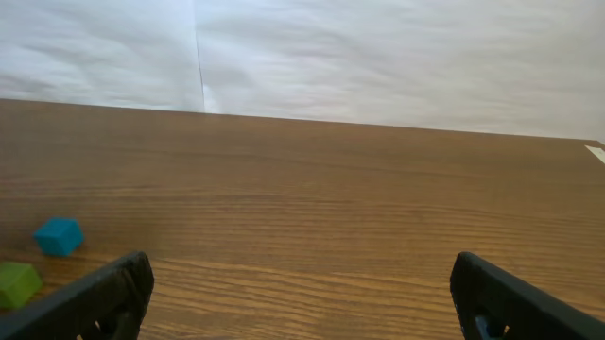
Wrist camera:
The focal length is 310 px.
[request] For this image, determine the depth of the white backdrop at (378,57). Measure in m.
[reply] 0.558 meters.
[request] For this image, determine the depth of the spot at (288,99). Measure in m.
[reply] 0.615 meters.
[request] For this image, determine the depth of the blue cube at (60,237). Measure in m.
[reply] 0.303 meters.
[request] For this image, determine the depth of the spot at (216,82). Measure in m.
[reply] 0.607 meters.
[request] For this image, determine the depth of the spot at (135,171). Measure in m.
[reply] 0.448 meters.
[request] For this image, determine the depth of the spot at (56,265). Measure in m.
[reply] 0.303 meters.
